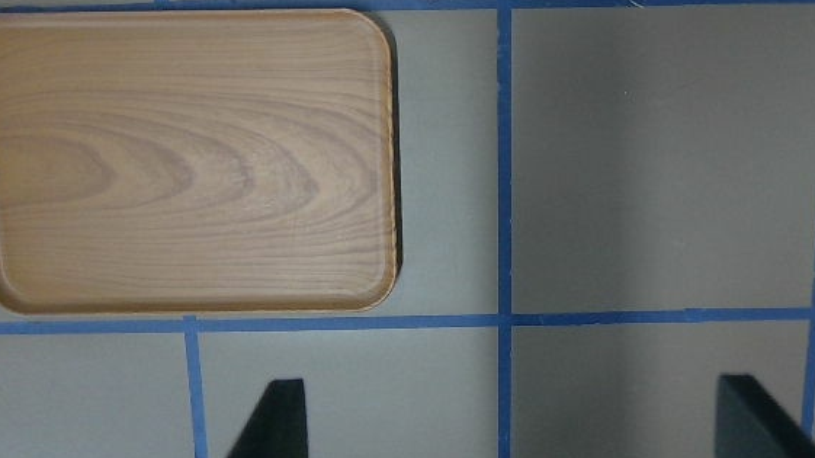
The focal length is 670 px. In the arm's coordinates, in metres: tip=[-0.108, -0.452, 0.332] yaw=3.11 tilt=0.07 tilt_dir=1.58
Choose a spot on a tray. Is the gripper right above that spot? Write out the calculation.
Tray: pixel (186, 160)
Where the gripper would land: (470, 151)
Gap right in the picture ≈ -0.209 m
Gap up in the picture ≈ -0.005 m
Picture right, in the arm's axes = (cos(yaw), sin(yaw)) = (cos(3.11), sin(3.11)) = (-1.000, 0.032)
Picture up, in the arm's axes = (-sin(yaw), cos(yaw)) = (-0.032, -1.000)
Move = gap right × picture right + gap up × picture up = -0.209 × (-1.000, 0.032) + (-0.005) × (-0.032, -1.000) = (0.209, -0.002) m
Target = tip + move = (-0.108, -0.452) + (0.209, -0.002) = (0.101, -0.454) m
Distance to move = √(0.209² + (-0.002)²) = 0.209 m
Lined up (within 0.02 m)? 0.209 ≥ 0.02, so no
